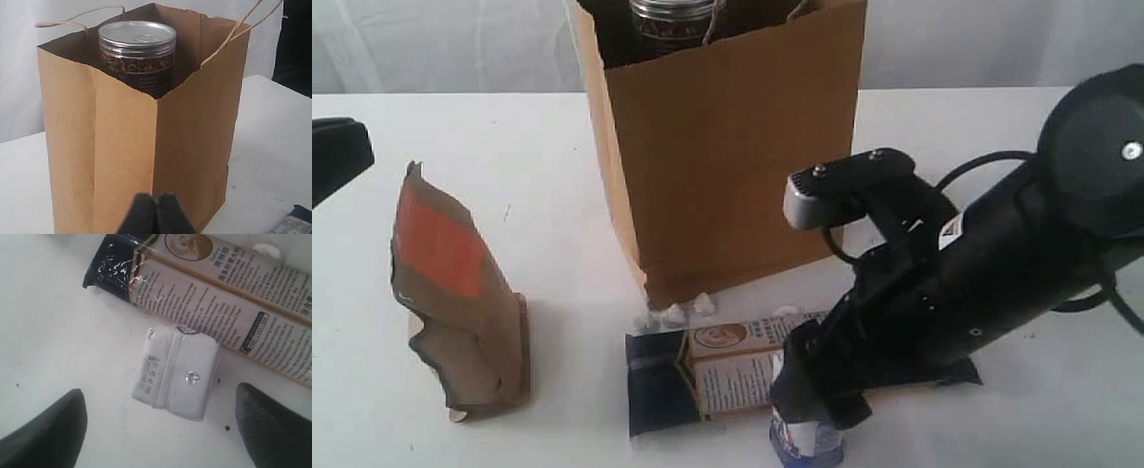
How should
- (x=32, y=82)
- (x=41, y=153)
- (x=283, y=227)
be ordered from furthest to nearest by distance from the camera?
1. (x=32, y=82)
2. (x=41, y=153)
3. (x=283, y=227)

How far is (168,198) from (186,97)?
0.214 m

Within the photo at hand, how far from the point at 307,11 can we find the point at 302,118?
6.374 feet

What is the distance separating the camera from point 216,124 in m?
0.414

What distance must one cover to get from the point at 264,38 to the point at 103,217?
2.584 ft

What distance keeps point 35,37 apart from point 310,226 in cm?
57.4

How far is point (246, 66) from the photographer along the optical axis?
1044 mm

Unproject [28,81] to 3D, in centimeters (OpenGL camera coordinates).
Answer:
(-25.6, 7.3, -76.0)

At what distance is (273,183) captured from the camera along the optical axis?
0.614 m

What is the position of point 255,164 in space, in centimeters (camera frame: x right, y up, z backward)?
(17.3, -8.3, -66.0)

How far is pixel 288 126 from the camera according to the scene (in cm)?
78.4

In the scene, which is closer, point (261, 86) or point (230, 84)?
point (230, 84)

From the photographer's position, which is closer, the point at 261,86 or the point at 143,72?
the point at 143,72

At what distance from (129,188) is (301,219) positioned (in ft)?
0.929

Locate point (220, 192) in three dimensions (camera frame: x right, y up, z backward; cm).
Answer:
(9.0, -10.5, -53.0)

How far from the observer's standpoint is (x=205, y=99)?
35.8 centimetres

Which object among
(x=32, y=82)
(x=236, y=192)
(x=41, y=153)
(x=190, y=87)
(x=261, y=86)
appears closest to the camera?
(x=190, y=87)

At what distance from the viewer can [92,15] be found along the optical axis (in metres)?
0.762

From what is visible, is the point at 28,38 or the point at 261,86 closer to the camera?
the point at 28,38

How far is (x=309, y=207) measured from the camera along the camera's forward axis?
1.858 feet

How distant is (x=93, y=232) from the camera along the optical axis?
1.352 feet

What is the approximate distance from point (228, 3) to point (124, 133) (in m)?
0.698

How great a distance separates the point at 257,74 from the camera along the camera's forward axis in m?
1.075
